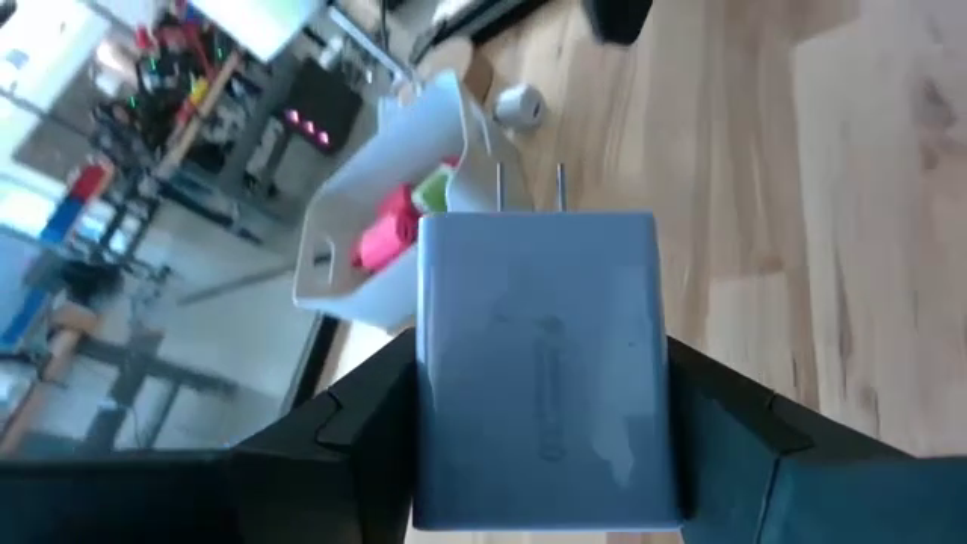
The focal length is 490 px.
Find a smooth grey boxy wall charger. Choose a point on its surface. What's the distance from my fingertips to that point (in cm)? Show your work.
Where the fingertips would meet: pixel (531, 361), depth ≈ 11.0 cm
Smooth grey boxy wall charger: pixel (546, 455), depth ≈ 8.0 cm
Forward = object depth - fingertip depth = 8.0 - 11.0 = -3.0 cm
Right of the fingertips ≈ 0.0 cm
Down from the fingertips ≈ 1.1 cm
Total distance = sqrt(forward^2 + right^2 + down^2) = sqrt((-3.0)^2 + 0.0^2 + 1.1^2) = 3.2 cm
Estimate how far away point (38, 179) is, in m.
3.378
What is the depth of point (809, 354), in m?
0.204
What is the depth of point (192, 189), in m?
3.291
